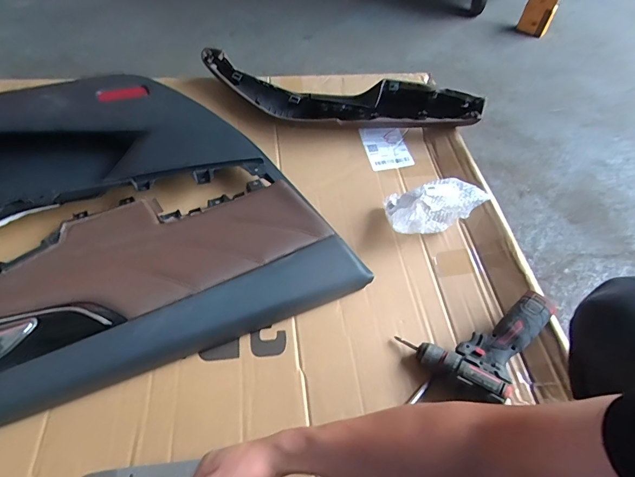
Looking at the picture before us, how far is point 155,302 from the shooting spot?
24.08 inches

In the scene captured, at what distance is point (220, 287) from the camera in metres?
0.632

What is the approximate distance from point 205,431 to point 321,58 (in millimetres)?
1178

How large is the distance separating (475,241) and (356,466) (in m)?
0.494

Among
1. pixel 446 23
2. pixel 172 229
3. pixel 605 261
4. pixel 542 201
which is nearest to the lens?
pixel 172 229

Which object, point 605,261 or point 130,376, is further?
point 605,261

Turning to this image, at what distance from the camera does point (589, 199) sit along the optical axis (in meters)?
0.917

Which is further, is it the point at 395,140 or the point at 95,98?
the point at 395,140

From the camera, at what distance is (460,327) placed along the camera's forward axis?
0.671 m

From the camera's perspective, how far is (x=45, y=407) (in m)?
0.555

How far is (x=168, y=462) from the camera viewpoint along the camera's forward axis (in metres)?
0.524

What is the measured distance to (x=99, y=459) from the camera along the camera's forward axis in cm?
52.0

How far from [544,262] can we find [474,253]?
0.176 m

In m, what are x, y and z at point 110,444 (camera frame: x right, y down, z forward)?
(-0.282, 0.280, 0.533)

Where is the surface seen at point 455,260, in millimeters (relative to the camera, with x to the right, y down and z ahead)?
(265, 43, 749)

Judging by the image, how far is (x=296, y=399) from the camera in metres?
0.595

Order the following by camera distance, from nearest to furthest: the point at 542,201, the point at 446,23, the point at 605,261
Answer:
the point at 605,261 < the point at 542,201 < the point at 446,23

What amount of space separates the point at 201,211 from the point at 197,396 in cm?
34.3

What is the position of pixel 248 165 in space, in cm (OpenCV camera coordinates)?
(-14.1, -15.0, 80.6)

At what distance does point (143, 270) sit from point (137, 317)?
0.079m

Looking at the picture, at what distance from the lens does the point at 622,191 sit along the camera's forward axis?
93.6cm

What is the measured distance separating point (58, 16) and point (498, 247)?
5.688 ft

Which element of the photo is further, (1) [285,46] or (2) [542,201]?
(1) [285,46]
